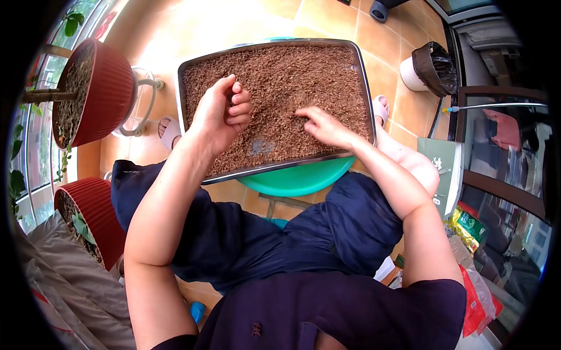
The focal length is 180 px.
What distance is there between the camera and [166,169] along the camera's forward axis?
0.687 ft

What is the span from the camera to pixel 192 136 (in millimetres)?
211

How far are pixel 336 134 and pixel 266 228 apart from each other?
0.983ft

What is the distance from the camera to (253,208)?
2.406ft

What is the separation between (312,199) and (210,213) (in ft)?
1.724

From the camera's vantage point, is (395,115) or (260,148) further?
(395,115)

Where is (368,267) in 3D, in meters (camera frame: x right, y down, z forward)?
(0.228, 0.234, 0.394)

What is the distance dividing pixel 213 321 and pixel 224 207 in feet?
0.972

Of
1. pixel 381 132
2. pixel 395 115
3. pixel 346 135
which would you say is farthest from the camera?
pixel 395 115

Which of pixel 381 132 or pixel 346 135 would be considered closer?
pixel 346 135

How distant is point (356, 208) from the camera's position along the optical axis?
422mm

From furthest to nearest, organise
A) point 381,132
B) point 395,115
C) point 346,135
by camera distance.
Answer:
point 395,115
point 381,132
point 346,135

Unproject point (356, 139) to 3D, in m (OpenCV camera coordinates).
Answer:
(0.158, -0.085, 0.357)

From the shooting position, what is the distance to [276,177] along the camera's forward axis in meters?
0.557

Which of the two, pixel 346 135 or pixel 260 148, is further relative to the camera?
pixel 260 148

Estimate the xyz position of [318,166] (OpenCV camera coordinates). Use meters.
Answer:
(0.113, -0.043, 0.568)

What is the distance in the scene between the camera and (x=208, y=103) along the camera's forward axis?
0.698ft

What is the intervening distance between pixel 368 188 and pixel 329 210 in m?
0.121

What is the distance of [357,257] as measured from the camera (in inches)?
15.15

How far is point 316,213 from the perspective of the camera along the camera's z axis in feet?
1.686

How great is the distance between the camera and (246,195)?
0.733 meters

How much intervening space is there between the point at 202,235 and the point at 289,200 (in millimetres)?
463

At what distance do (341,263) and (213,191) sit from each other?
0.561m
